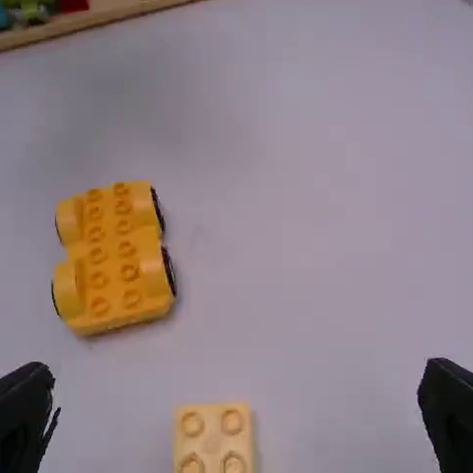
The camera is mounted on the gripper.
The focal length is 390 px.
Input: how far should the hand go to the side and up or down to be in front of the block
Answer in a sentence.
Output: It needs 1.0 cm left and 6.5 cm down.
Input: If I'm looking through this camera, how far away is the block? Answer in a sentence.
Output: That's 15.2 cm.
